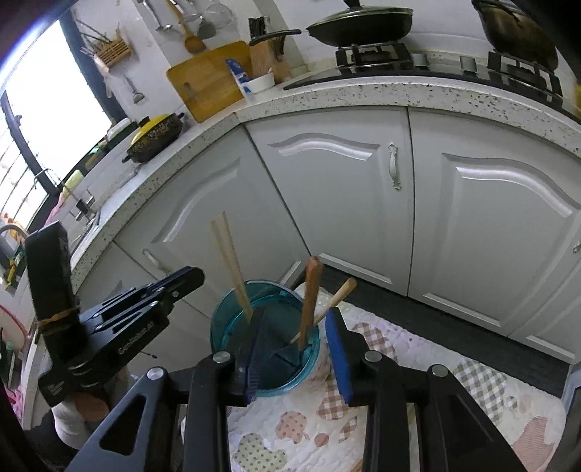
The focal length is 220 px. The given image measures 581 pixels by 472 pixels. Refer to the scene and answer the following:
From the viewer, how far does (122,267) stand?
0.435 m

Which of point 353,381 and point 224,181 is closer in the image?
point 353,381

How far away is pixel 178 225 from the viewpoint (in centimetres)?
52.3

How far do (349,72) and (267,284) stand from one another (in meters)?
0.492

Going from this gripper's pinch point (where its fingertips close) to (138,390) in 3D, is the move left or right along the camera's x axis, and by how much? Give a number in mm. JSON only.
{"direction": "left", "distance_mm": 56}

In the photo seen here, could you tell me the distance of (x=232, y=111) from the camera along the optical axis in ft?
1.723

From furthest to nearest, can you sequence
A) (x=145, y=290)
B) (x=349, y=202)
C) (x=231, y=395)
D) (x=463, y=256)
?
1. (x=349, y=202)
2. (x=463, y=256)
3. (x=145, y=290)
4. (x=231, y=395)

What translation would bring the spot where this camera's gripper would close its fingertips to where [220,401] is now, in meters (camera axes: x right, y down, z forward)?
(-0.025, 0.010, -0.070)

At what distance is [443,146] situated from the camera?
0.283 m

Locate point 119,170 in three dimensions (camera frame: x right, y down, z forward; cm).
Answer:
(-76.8, -38.9, 71.3)

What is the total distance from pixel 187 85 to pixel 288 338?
89.9 centimetres

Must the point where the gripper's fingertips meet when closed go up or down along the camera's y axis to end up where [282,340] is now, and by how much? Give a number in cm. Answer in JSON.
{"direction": "down", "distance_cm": 6.1}

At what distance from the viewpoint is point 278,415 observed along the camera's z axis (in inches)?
10.45

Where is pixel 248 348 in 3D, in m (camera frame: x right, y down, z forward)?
(-0.019, 0.038, 0.088)

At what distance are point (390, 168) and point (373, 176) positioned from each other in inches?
2.65

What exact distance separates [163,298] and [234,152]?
21.27 inches

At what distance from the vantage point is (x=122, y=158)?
2.321 ft

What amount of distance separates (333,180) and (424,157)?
25.4 centimetres

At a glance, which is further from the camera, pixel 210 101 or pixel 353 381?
pixel 210 101

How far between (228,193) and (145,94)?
2.411 feet

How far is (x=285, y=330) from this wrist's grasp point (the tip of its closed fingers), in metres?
0.140

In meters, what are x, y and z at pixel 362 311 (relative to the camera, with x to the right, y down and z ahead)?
(0.108, 0.083, 0.328)

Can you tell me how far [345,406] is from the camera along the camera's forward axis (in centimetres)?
24.6

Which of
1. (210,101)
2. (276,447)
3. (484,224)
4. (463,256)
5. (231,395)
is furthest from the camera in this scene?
(210,101)

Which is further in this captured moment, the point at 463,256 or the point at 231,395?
the point at 463,256

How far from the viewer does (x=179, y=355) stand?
0.629 metres

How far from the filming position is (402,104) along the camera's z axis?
25.7 centimetres
